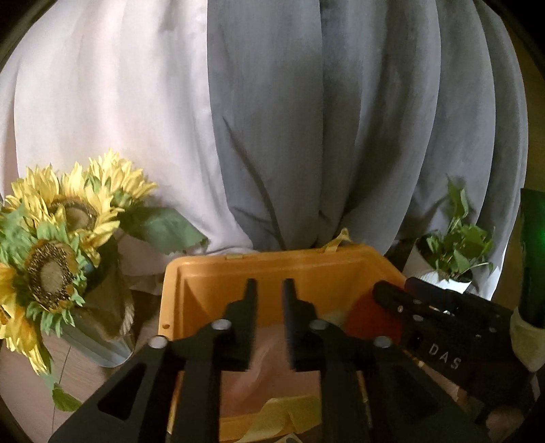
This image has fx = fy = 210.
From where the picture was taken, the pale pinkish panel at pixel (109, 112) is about 18.1 centimetres away.
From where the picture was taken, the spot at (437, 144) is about 27.0 centimetres away.
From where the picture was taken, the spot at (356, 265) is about 29.3 centimetres away.
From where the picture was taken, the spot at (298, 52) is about 16.8 centimetres away.
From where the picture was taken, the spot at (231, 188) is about 34.3 centimetres away.
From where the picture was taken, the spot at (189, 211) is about 27.1 centimetres away.
